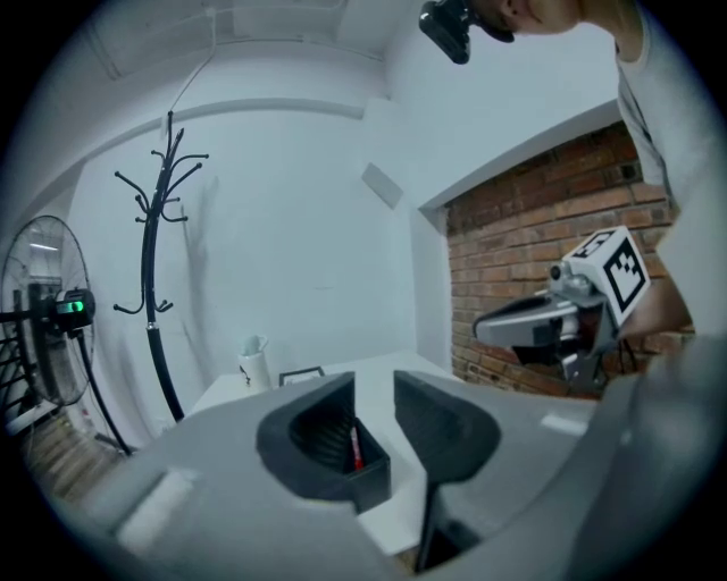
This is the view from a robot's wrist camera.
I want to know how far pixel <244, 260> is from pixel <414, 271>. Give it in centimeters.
approx. 71.4 cm
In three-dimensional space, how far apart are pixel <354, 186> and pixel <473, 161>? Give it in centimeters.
approx. 54.2 cm
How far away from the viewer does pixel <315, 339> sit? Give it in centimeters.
approx. 71.8 cm
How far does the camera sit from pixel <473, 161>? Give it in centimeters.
approx. 41.9 cm
